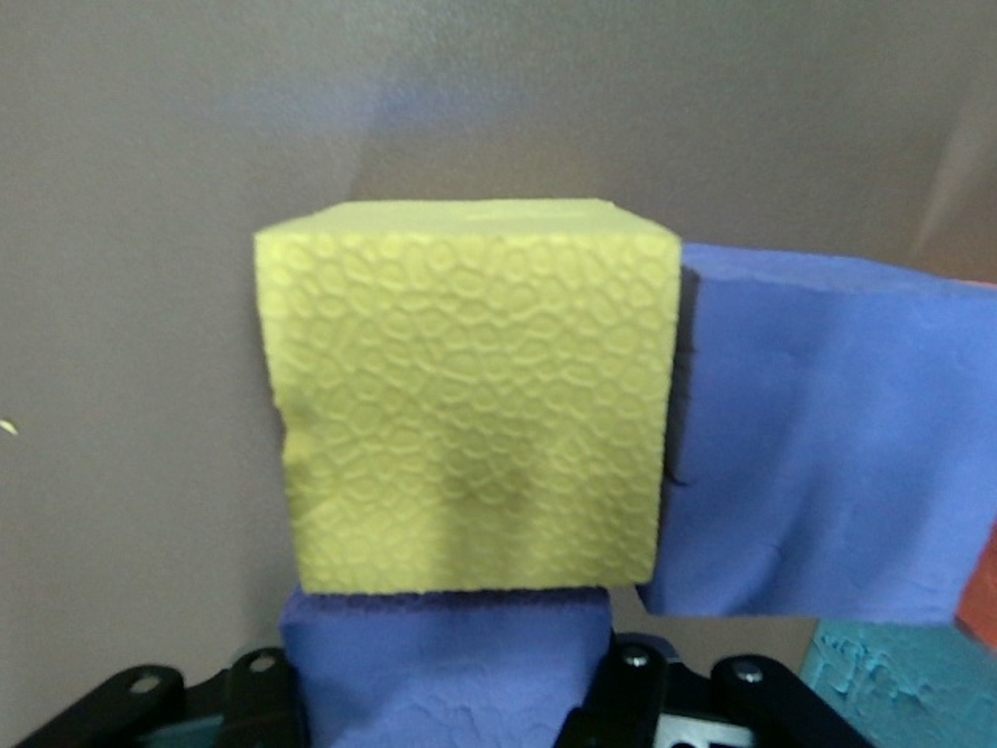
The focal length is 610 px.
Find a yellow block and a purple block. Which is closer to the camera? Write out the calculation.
Yellow block: pixel (469, 407), depth ≈ 8.8 cm
Purple block: pixel (443, 675), depth ≈ 11.2 cm
Depths: 8.8 < 11.2
Closer: yellow block
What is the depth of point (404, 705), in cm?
11.3
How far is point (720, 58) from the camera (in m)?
0.13
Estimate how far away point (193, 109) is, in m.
0.13
